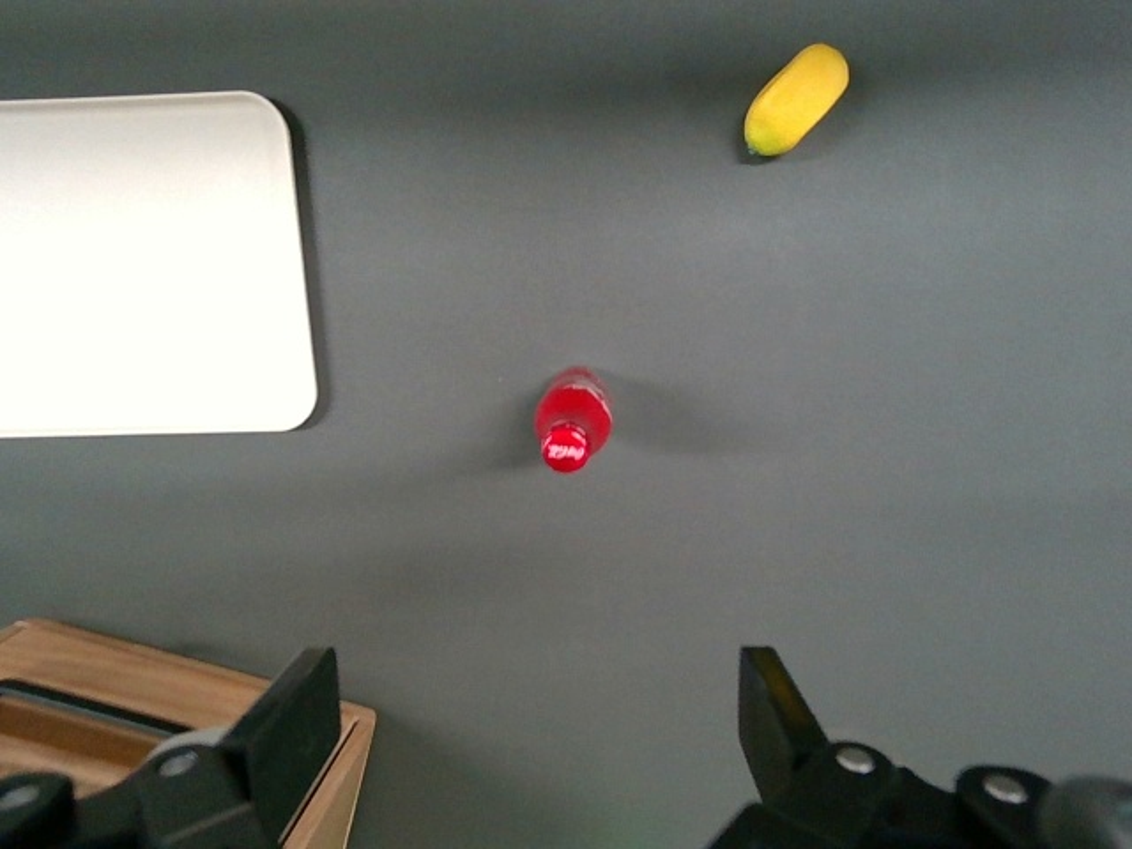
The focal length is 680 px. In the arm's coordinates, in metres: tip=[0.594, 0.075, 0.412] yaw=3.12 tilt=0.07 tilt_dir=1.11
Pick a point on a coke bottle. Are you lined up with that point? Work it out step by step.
Coke bottle: at (573, 420)
Where the gripper would land: (570, 444)
Error right in the picture ≈ 0.002 m
Error up in the picture ≈ 0.010 m
Picture right, in the arm's axes = (cos(yaw), sin(yaw)) = (cos(3.12), sin(3.12)) = (-1.000, 0.022)
Picture up, in the arm's axes = (-sin(yaw), cos(yaw)) = (-0.022, -1.000)
Move = error right × picture right + error up × picture up = 0.002 × (-1.000, 0.022) + 0.010 × (-0.022, -1.000) = (-0.002, -0.010) m
New position = tip + move = (0.594, 0.075) + (-0.002, -0.010) = (0.592, 0.065) m
Distance to move = √((-0.002)² + (-0.010)²) = 0.010 m
Lined up (within 0.02 m)? 0.010 < 0.02, so yes
